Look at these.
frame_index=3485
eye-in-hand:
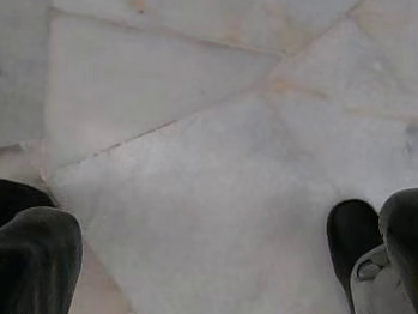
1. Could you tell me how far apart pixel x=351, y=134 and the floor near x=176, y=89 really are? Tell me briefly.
Just about 236 mm.
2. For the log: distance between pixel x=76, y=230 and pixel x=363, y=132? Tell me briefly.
Looks like 573 mm.
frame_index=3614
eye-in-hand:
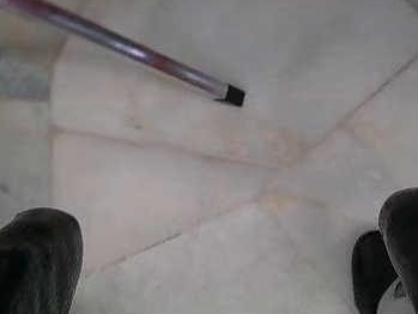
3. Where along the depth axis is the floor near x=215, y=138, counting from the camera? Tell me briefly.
Maybe 670 mm.
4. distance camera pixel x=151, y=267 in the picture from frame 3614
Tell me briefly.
Roughly 668 mm.
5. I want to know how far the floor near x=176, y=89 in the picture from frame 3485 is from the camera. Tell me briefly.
It's about 667 mm away.
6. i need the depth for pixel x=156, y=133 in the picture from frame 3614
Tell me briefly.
The depth is 687 mm.
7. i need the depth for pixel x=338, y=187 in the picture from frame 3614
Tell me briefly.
About 631 mm from the camera.
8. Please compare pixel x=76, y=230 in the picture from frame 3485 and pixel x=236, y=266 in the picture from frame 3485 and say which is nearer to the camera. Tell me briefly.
Pixel x=76, y=230 in the picture from frame 3485, by the look of it.
